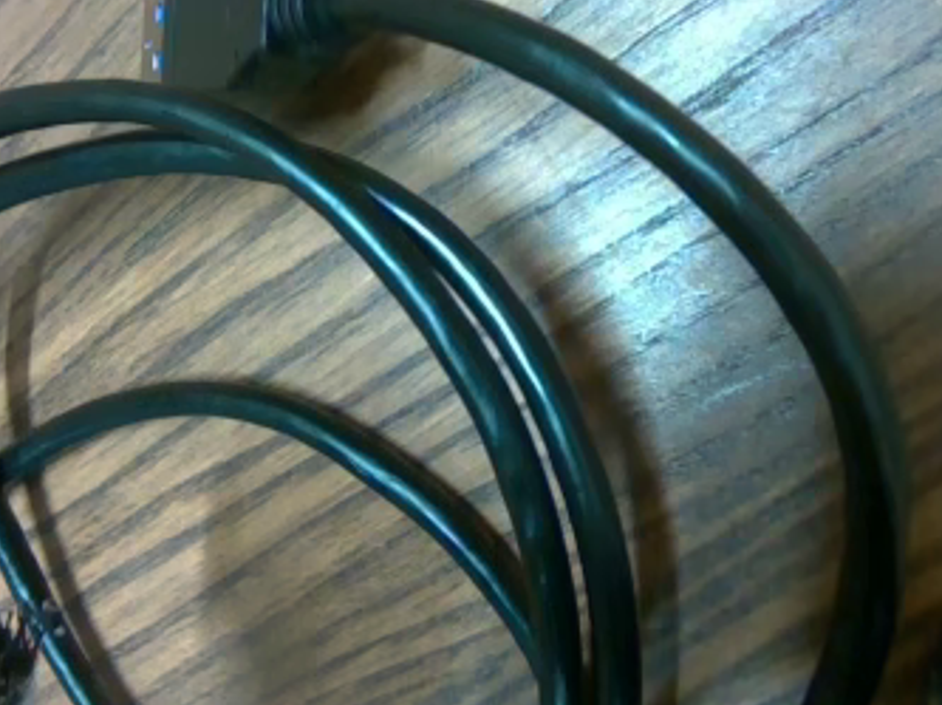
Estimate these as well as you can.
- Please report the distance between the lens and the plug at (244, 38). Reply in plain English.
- Somewhere near 105 millimetres.
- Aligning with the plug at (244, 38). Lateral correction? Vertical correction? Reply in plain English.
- Jog 28 millimetres to the left and 57 millimetres up.
